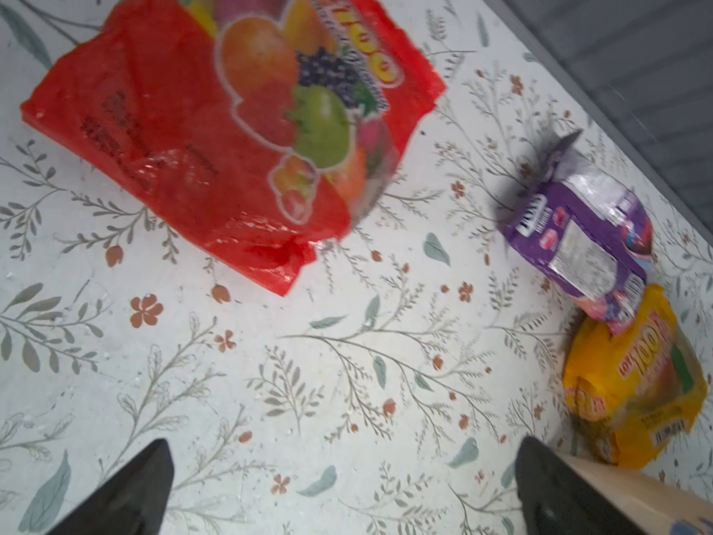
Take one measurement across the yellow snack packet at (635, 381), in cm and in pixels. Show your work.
Physical size ≈ 13.4 cm
Edge pixels: (575, 413), (692, 351)
Apparent size = sqrt((692 - 575)^2 + (413 - 351)^2) = 132 px
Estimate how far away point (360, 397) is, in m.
0.24
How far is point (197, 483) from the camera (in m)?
0.20
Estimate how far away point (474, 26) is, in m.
0.31
